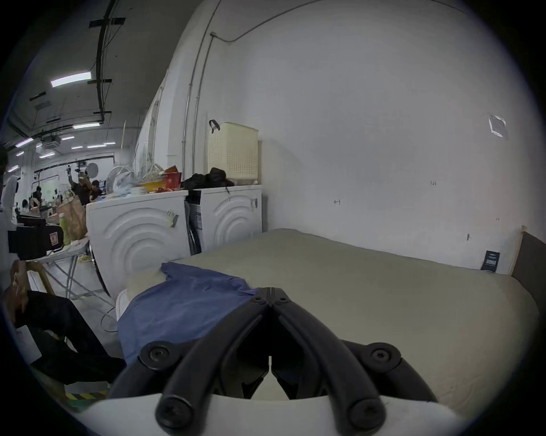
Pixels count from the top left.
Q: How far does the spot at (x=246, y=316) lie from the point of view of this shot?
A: 7.3cm
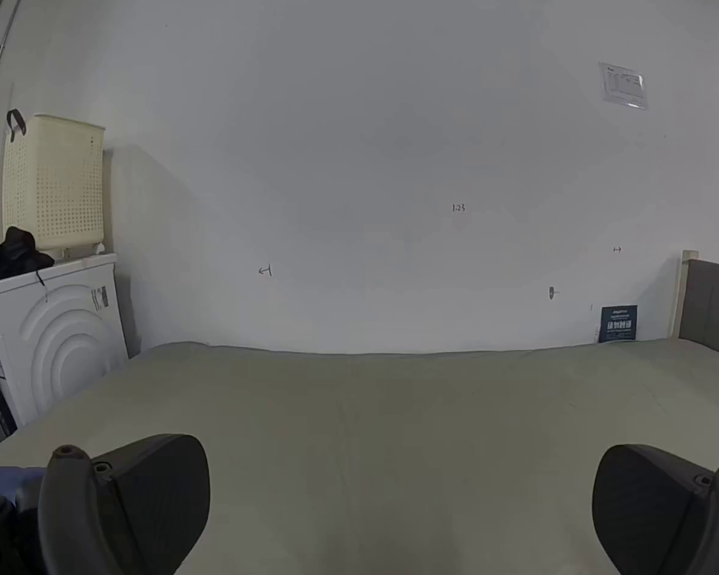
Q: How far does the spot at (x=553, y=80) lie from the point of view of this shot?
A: 91.7cm
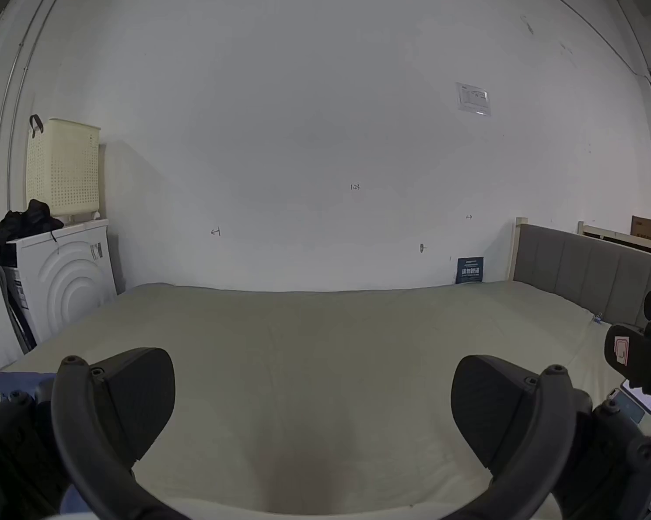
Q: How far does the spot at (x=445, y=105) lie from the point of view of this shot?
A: 98.3cm
